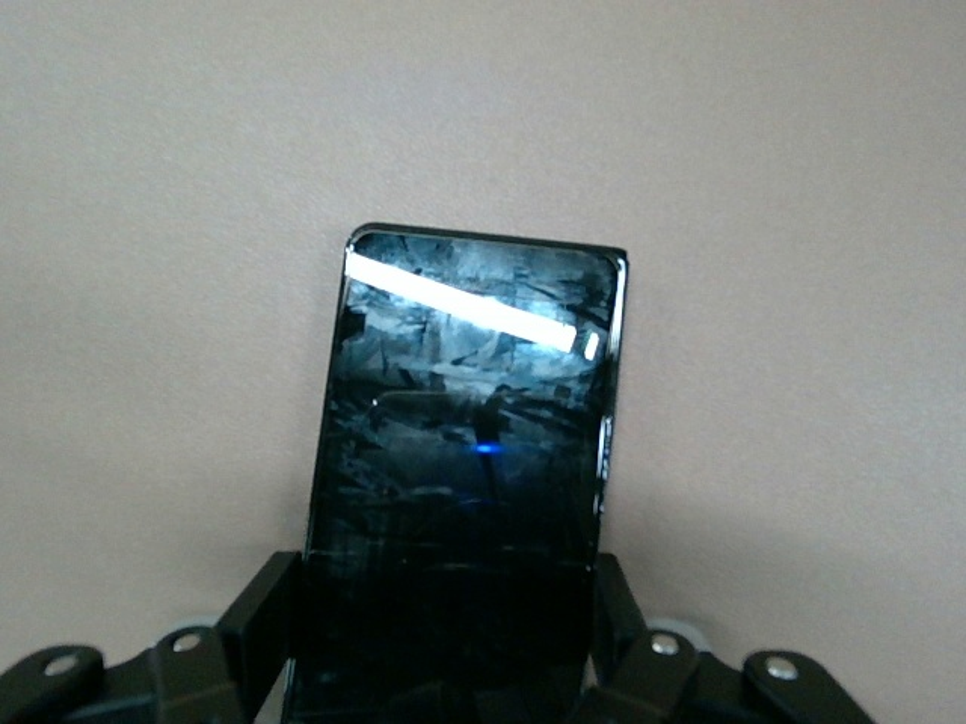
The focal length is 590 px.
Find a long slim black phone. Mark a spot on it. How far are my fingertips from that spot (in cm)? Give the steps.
Where the fingertips would meet: pixel (448, 576), depth: about 16.4 cm
Long slim black phone: pixel (468, 415), depth: about 14.2 cm
Forward = object depth - fingertip depth = 14.2 - 16.4 = -2.2 cm
Right of the fingertips: about 0.6 cm
Down from the fingertips: about -4.7 cm
Distance = sqrt(forward^2 + right^2 + down^2) = sqrt((-2.2)^2 + 0.6^2 + (-4.7)^2) = 5.2 cm
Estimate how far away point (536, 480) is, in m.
0.141
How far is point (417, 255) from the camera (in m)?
0.144
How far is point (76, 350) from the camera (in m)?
0.155
